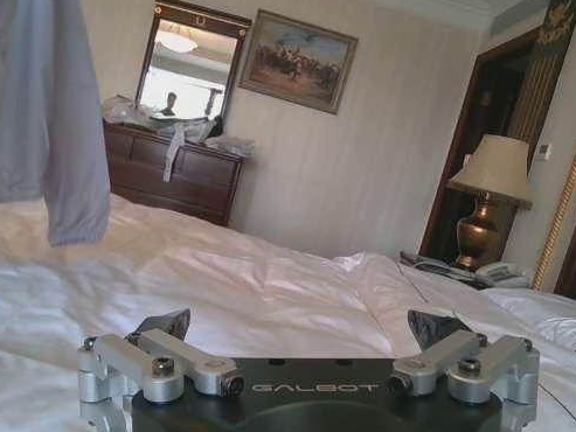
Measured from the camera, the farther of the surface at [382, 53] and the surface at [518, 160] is the surface at [382, 53].
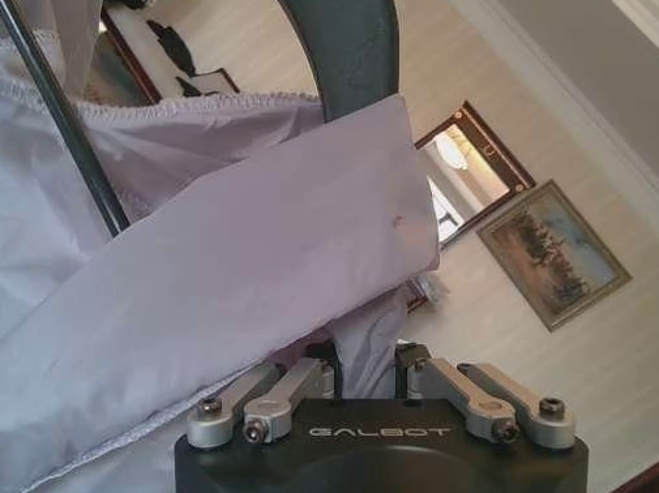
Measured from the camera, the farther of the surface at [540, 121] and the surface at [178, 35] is the surface at [178, 35].
